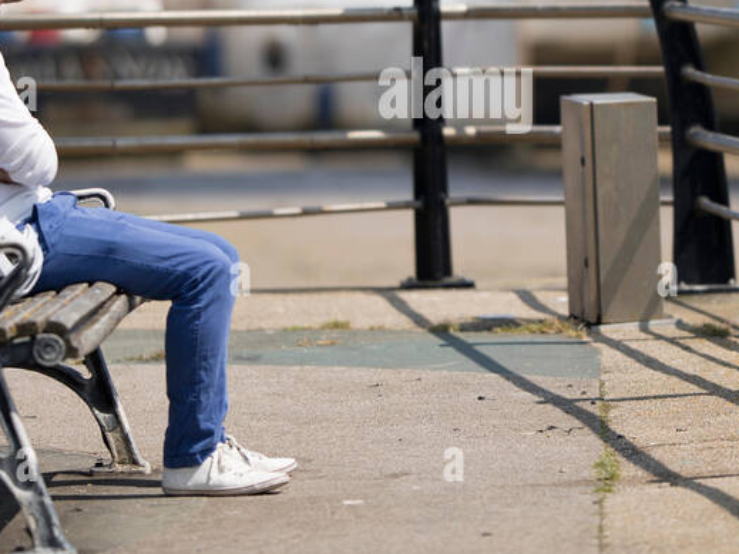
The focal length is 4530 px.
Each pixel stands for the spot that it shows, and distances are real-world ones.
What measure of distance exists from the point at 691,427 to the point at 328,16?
500 centimetres

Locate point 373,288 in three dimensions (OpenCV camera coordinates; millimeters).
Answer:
(16, 43, 17103)

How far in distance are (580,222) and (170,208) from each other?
36375 mm

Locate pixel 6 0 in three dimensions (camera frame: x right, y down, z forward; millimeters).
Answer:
(-858, -653, 10700)

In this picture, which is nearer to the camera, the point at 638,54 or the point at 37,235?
the point at 37,235

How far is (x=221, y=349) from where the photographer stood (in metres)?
10.4

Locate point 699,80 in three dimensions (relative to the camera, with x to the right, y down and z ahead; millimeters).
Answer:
(1114, -663, 15243)

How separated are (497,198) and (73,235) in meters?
7.18

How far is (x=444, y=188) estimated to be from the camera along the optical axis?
16745 mm

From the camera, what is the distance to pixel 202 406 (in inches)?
410

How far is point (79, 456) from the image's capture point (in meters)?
11.6

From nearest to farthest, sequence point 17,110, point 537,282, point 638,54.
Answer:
1. point 17,110
2. point 537,282
3. point 638,54

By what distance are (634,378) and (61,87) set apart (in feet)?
11.4

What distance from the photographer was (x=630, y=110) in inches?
561

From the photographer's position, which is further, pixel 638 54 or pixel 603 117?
pixel 638 54

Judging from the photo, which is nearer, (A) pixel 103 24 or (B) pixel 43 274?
(B) pixel 43 274

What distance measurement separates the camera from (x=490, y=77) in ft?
67.5

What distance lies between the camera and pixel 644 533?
9.54m

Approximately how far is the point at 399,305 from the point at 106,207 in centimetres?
454

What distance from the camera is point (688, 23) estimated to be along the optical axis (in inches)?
605

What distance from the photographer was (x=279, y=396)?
12715mm

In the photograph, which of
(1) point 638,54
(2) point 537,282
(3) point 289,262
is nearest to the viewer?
(2) point 537,282

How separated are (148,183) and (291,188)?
2610 millimetres
